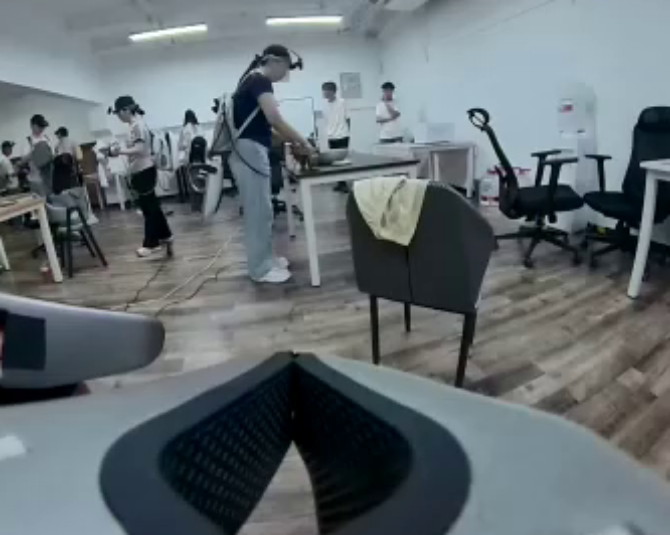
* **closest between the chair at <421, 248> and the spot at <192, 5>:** The chair at <421, 248>
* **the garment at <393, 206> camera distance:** 0.7 m
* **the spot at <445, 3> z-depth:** 3.1 m
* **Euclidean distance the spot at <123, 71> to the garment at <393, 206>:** 6.0 m
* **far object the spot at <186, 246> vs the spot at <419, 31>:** The spot at <419, 31>
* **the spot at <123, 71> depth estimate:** 3.9 m
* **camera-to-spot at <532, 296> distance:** 1.6 m
